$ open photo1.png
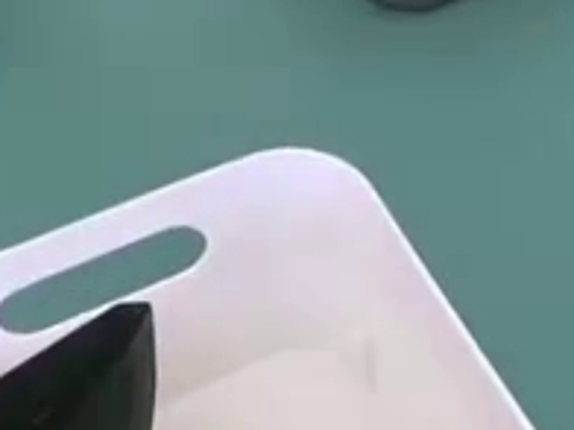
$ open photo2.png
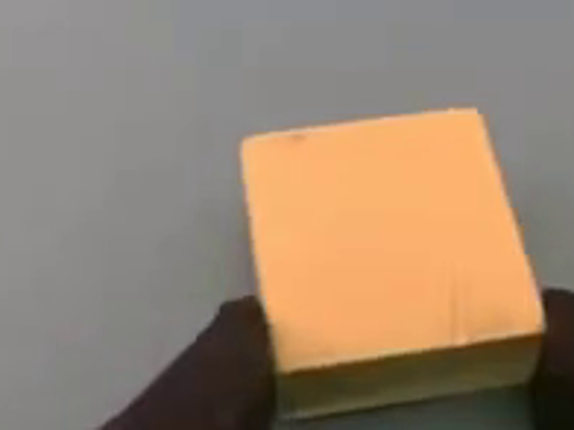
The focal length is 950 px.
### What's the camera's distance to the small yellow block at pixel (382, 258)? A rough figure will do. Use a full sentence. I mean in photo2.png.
The small yellow block at pixel (382, 258) is at a depth of 10cm.

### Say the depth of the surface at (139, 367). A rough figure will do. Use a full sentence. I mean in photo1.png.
The surface at (139, 367) has a depth from the camera of 10cm.

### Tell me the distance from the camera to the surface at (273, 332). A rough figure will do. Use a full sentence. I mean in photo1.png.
The distance from the camera to the surface at (273, 332) is 28cm.

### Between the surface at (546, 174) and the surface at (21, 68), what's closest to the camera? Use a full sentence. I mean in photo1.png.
Between the surface at (546, 174) and the surface at (21, 68), the one that comes first in depth is the surface at (546, 174).

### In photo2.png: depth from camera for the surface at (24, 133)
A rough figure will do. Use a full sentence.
The camera sees the surface at (24, 133) at a depth of 13cm.

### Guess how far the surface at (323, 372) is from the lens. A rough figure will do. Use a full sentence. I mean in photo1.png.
The surface at (323, 372) appears at a camera distance of 29cm.

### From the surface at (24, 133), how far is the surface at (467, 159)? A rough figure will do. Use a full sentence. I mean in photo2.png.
A straight line from the surface at (24, 133) to the surface at (467, 159) would be 6cm long.

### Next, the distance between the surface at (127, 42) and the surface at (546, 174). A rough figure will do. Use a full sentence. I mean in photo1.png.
From the surface at (127, 42) to the surface at (546, 174) it is 18cm.

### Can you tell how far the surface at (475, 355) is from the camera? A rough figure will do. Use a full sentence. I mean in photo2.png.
The z-distance from the camera to the surface at (475, 355) is 10cm.

